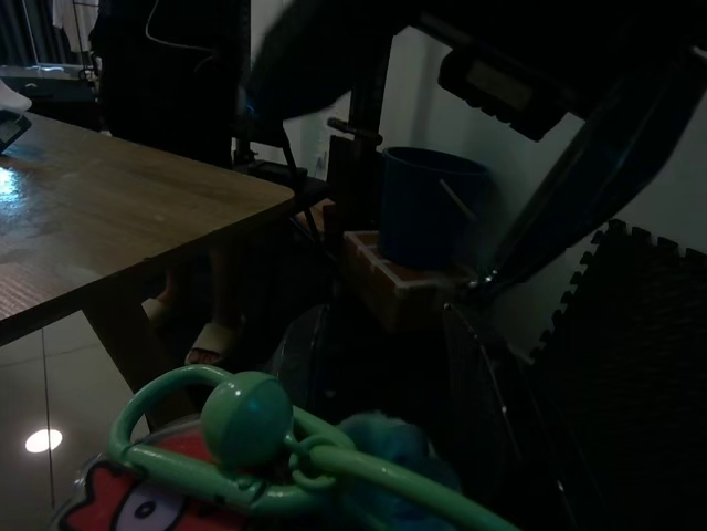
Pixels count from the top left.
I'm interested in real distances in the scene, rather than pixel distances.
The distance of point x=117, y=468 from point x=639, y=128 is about 0.121 meters.
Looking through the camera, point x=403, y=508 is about 0.067 meters away.
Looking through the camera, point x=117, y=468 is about 0.065 meters away.
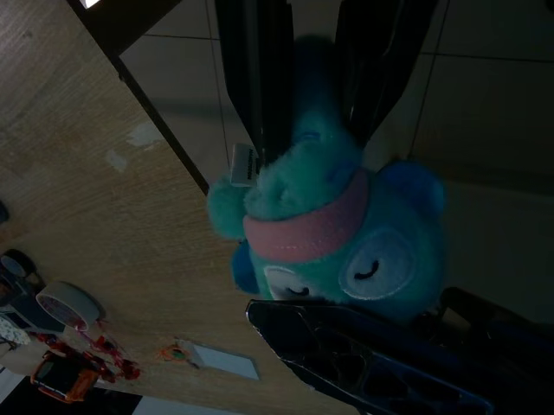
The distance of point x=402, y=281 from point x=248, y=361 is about 0.398 meters.
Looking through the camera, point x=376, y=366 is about 0.082 meters away.
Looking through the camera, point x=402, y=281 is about 0.086 meters away.
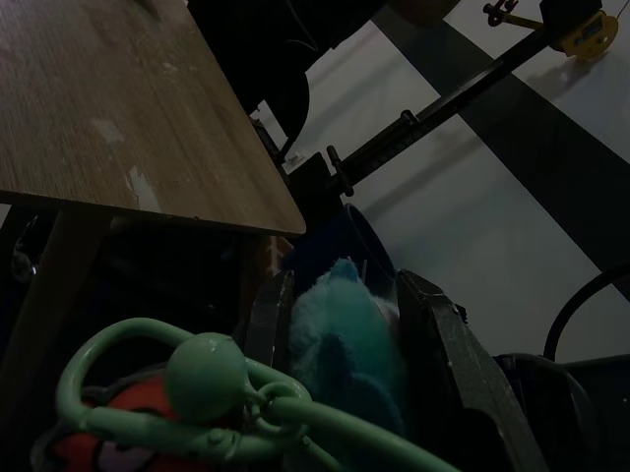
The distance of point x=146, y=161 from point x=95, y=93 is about 0.060 meters.
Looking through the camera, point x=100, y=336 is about 0.078 meters away.
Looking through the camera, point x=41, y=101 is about 0.232 meters away.
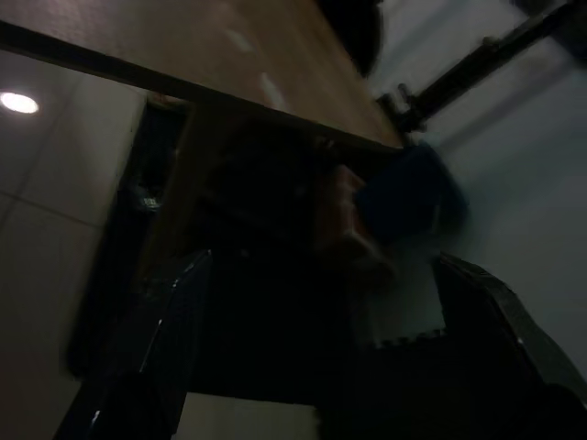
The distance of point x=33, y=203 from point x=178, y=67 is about 0.782 meters.
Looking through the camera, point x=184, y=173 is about 0.468 meters away.
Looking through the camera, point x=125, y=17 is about 0.191 meters away.
